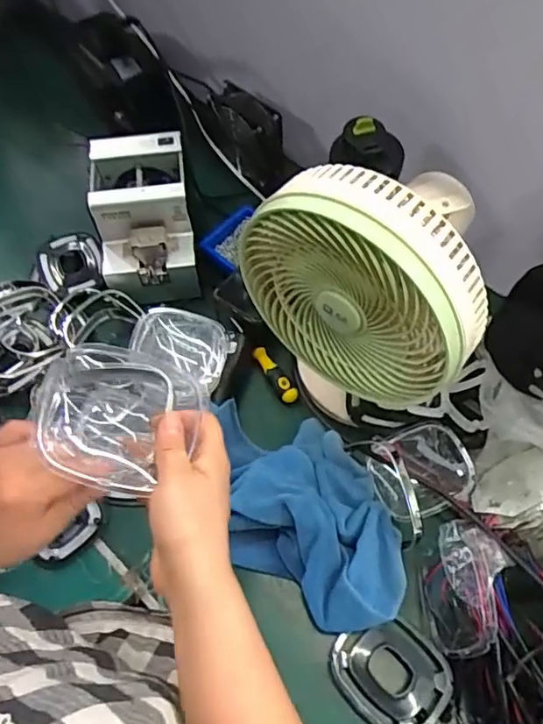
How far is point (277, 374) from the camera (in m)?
0.725
